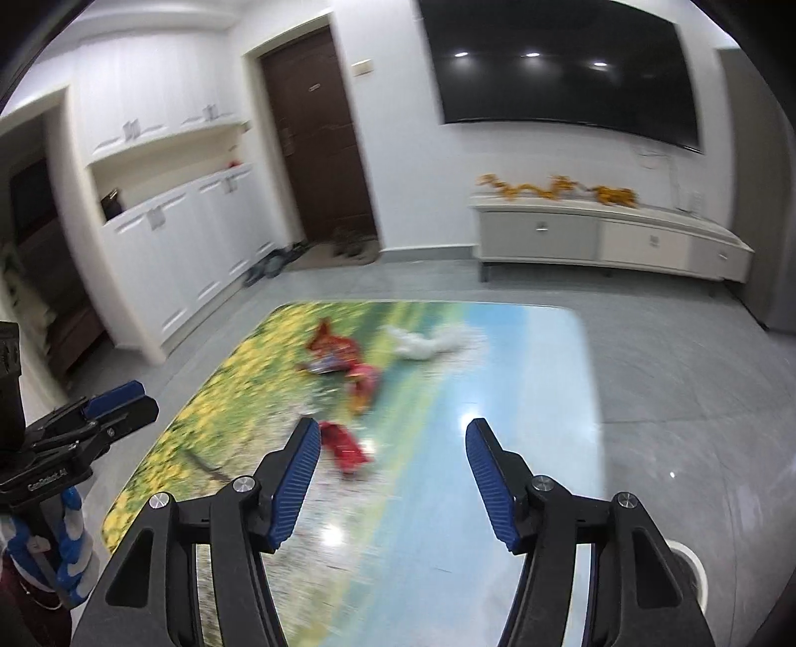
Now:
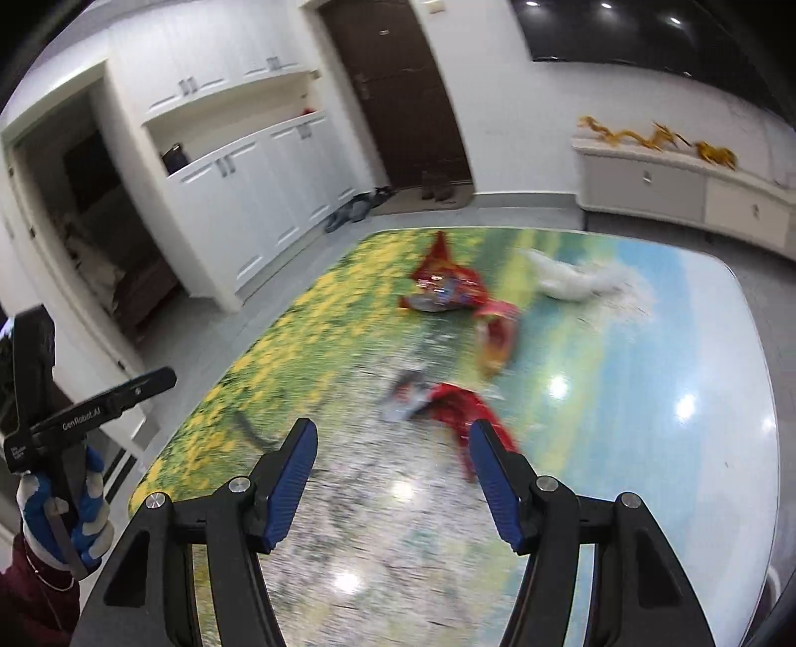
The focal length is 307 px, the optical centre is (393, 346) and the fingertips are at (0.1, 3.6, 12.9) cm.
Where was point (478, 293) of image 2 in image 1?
[354, 358]
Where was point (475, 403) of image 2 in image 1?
[346, 433]
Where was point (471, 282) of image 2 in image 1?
[350, 350]
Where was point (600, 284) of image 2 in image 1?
[443, 346]
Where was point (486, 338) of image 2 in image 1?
[354, 391]
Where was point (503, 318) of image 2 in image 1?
[366, 377]
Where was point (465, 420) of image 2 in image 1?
[339, 444]
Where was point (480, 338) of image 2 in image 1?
[351, 391]
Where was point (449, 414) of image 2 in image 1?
[330, 440]
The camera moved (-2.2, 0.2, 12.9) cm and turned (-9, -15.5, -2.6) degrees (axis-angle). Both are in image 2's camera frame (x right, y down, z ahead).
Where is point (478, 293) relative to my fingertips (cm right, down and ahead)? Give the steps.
In image 1: (354, 358)
Lens distortion: too large to triangulate
Depth ≈ 27.4 cm
Right of the camera ≈ 7.9 cm
Down from the camera ≈ -4.9 cm
Offset = (right, down, depth) − fingertips = (7.9, -4.9, 27.4) − (0.1, 3.6, 12.9) = (7.8, -8.5, 14.5) cm
Would closing now pinch that exact spot? no
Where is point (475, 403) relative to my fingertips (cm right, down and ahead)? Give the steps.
In image 1: (346, 433)
Lens distortion: too large to triangulate
Depth ≈ 18.2 cm
Right of the camera ≈ 5.0 cm
Down from the camera ≈ 3.5 cm
Offset = (right, down, depth) − fingertips = (5.0, 3.5, 18.2) − (0.1, 3.6, 12.9) = (4.9, -0.1, 5.3) cm
Would closing now pinch that exact spot? no
